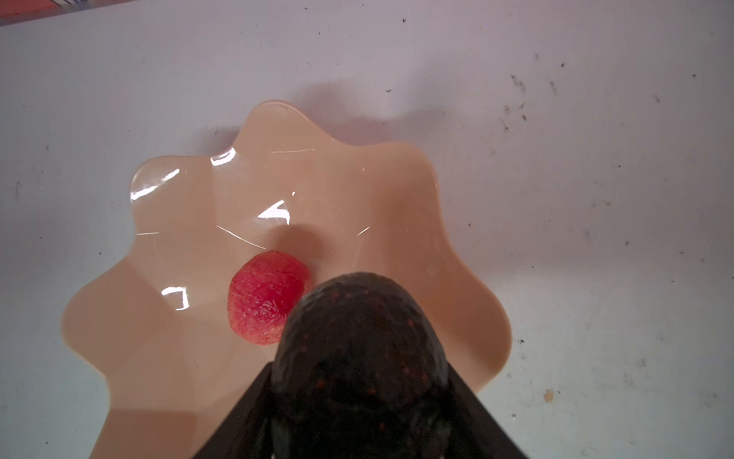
Not the pixel distance, the real one: how far is the surface at (281, 419) from the peach bowl at (397, 190)?
Answer:
It comes to 123 mm.
Tell me if the surface at (304, 134) is nearer to the camera than 100 mm.
Answer:
no
Seen from the camera, which is farther off, the surface at (624, 138) or the surface at (196, 130)?
Answer:
Probably the surface at (196, 130).
